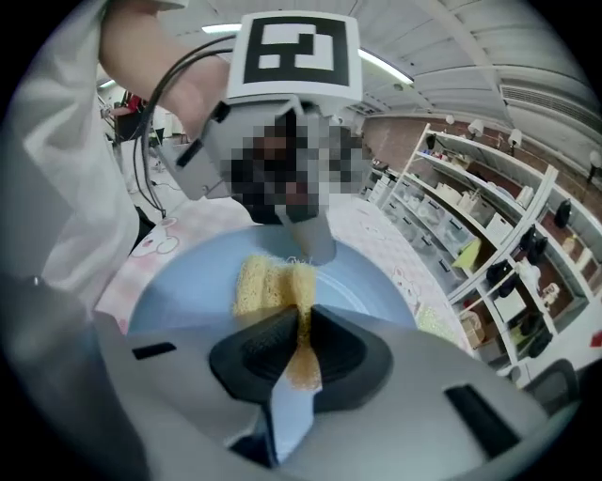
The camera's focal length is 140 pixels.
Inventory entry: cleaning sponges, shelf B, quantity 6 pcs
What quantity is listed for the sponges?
6 pcs
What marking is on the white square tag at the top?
A black-and-white fiducial marker pattern
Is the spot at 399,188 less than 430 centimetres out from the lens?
Yes.
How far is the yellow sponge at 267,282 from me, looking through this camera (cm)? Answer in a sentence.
The photo places the yellow sponge at 267,282 at a depth of 11.4 centimetres.
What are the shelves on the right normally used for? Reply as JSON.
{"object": "shelves", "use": "storing items"}
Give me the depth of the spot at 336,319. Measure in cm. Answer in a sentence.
The spot at 336,319 appears at a camera distance of 7.5 centimetres.
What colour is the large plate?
The large plate is blue.
